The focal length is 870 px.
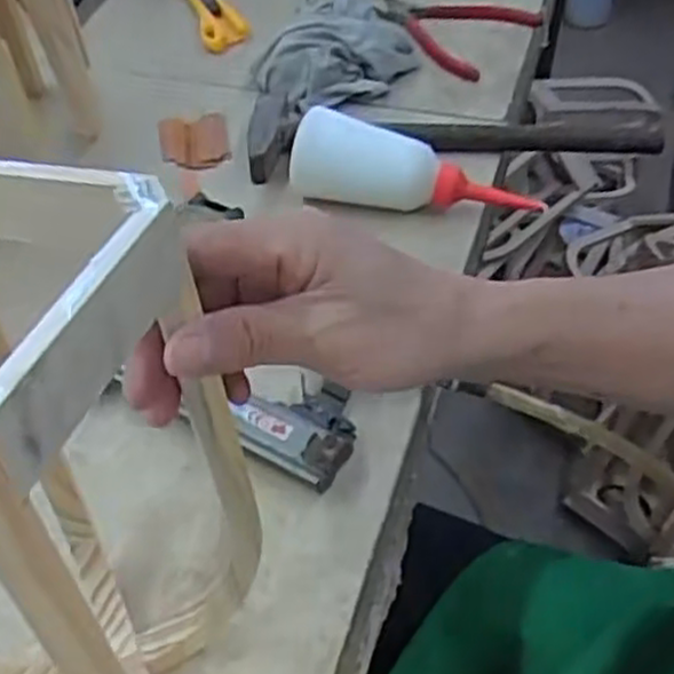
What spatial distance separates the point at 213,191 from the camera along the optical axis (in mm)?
676

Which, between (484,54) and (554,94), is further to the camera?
(554,94)

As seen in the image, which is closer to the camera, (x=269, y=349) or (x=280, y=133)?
(x=269, y=349)

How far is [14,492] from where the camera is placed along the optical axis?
0.221 meters

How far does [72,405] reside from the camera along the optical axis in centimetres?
23.3

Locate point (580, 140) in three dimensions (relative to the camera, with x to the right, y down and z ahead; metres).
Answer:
(0.184, -0.149, 0.665)

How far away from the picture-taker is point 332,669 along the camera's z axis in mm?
417

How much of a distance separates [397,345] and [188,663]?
0.218 m

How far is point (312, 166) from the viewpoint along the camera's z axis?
628 mm

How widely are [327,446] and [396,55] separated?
0.381 metres

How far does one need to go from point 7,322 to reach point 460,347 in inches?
7.13

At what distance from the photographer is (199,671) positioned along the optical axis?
1.379 ft

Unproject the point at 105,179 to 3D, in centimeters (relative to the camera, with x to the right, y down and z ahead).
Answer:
(-7.6, -5.2, 28.3)

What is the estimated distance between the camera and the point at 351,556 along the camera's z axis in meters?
0.459

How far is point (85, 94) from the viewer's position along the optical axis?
2.299 feet

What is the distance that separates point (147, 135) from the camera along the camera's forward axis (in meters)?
0.719

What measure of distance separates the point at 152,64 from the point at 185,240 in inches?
20.54

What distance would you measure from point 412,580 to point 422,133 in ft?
1.066

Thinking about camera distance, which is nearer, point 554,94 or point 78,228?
point 78,228

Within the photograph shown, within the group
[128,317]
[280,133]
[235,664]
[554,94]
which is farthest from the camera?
[554,94]

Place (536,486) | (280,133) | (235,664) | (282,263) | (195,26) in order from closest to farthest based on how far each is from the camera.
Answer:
(282,263) < (235,664) < (280,133) < (195,26) < (536,486)

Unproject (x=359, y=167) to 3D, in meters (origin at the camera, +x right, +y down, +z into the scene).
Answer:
(0.017, -0.124, 0.639)

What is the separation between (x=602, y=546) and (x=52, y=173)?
1106mm
